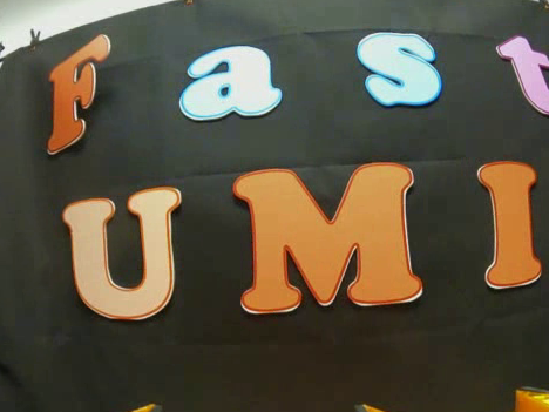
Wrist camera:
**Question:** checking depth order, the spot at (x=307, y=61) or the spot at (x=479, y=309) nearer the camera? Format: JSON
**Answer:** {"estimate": "spot at (x=479, y=309)"}

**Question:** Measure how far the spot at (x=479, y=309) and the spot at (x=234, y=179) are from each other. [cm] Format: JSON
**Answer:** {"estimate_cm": 63.6}

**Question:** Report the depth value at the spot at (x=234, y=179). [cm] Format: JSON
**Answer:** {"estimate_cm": 81.0}

